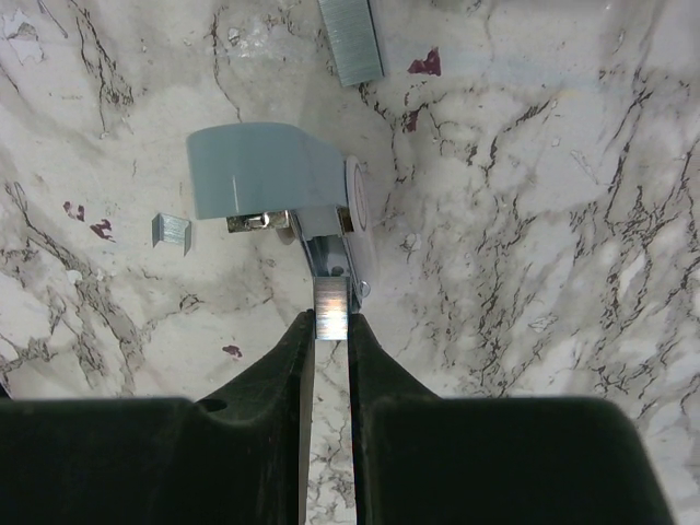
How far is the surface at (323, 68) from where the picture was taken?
5.0 inches, roughly.

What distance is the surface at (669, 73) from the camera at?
About 4.7 inches.

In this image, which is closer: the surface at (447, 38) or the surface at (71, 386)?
It's the surface at (447, 38).

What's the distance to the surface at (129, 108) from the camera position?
Its depth is about 5.4 inches.

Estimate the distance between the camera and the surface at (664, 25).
Maybe 4.4 inches.

